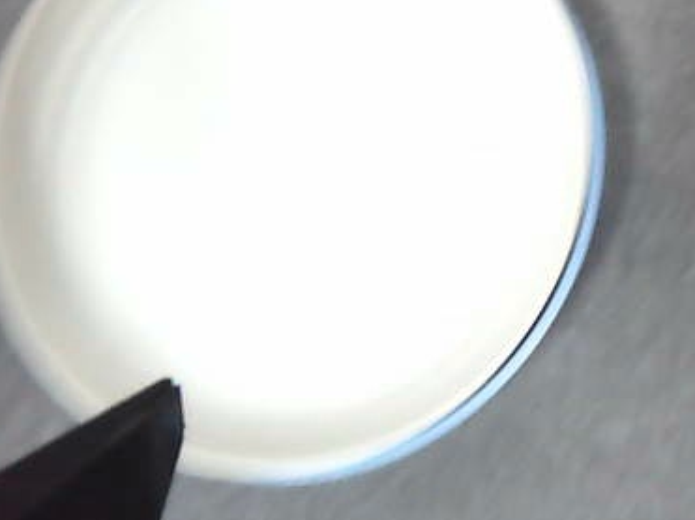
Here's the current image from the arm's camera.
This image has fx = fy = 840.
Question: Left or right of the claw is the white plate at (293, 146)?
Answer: left

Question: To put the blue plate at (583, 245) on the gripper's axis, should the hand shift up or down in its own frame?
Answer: down

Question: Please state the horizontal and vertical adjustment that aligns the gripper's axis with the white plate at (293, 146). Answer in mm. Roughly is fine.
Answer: 60 left, then 22 down

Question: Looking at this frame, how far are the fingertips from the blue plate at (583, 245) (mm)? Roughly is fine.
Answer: 146

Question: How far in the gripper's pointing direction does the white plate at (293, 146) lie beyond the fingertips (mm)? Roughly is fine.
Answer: 194

